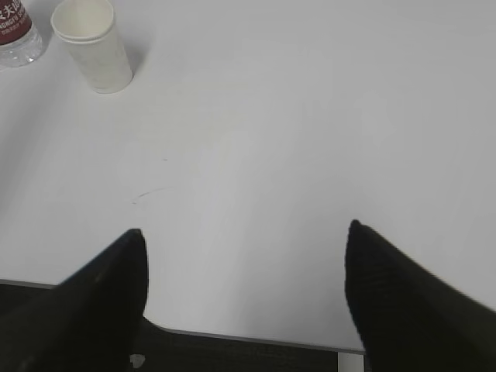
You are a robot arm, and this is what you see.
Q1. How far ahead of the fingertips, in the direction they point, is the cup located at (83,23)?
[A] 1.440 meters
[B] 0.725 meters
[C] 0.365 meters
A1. [C] 0.365 meters

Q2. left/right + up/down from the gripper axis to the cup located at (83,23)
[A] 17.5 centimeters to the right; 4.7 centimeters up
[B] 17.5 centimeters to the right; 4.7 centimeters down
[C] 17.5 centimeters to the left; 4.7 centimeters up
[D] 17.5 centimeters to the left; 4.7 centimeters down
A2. [C] 17.5 centimeters to the left; 4.7 centimeters up

